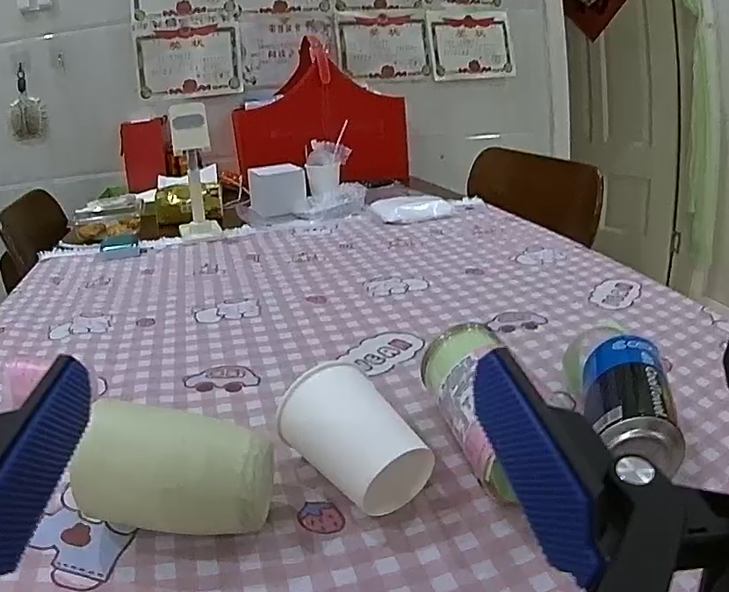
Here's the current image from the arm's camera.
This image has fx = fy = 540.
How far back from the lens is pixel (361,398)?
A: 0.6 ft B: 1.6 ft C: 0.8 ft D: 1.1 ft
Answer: D: 1.1 ft
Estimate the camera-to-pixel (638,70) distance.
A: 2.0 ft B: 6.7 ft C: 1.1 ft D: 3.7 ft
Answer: B: 6.7 ft
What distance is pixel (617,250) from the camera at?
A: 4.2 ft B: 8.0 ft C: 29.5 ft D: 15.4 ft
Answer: B: 8.0 ft
